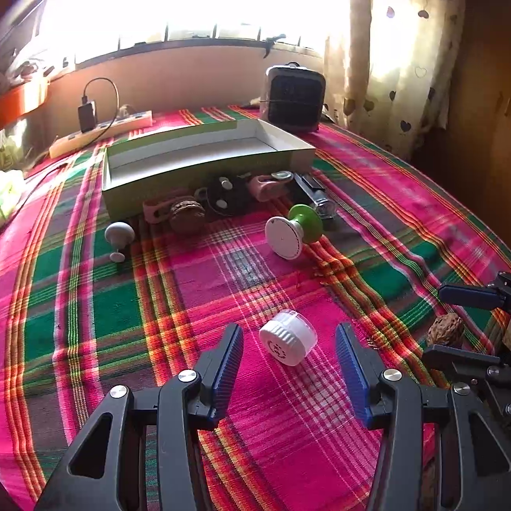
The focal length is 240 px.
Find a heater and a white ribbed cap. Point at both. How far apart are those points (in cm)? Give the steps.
Heater: at (295, 98), depth ≈ 35.6 cm
White ribbed cap: at (287, 342), depth ≈ 11.0 cm
Offset across the image ≈ 33.6 cm
Depth offset = 35.6 - 11.0 = 24.6 cm
Total distance = sqrt(offset across the image^2 + depth offset^2) = sqrt(33.6^2 + 24.6^2) = 41.6 cm
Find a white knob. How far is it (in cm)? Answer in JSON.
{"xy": [119, 238], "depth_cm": 15.1}
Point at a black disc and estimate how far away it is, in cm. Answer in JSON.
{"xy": [225, 193], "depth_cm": 20.4}
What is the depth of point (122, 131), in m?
0.356
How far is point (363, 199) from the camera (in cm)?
27.1
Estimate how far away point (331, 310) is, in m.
0.157
